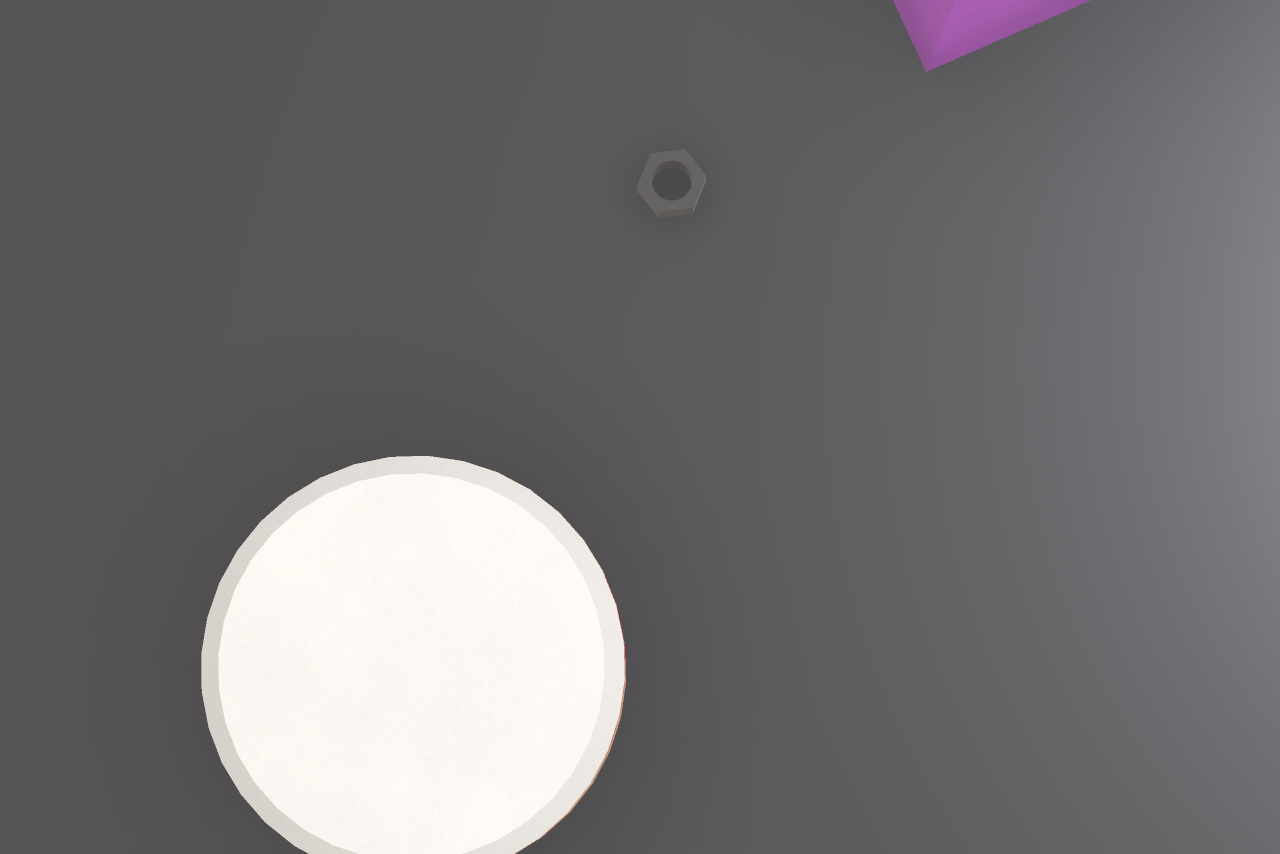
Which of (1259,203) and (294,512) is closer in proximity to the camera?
(294,512)

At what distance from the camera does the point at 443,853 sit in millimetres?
574

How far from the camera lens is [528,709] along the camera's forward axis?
0.58m

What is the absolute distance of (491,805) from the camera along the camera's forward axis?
0.57m

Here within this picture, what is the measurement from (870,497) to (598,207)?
0.09 metres

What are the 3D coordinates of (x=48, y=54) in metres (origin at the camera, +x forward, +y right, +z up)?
(0.629, -0.128, 0.081)

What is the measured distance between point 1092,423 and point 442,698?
0.15 meters

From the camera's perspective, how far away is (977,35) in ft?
2.02

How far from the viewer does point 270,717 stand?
0.58 metres

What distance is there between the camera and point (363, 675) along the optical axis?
57.9 centimetres

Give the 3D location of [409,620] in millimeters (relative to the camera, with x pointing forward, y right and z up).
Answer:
(580, -46, -39)

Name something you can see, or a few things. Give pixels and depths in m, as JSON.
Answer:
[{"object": "can", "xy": [413, 663], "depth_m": 0.579}]

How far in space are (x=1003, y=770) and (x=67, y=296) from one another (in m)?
0.22

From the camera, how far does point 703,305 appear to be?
623mm

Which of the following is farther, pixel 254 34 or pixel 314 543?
pixel 254 34

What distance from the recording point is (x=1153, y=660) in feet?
2.01

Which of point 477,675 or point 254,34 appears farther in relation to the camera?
point 254,34

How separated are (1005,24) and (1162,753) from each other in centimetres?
15.7
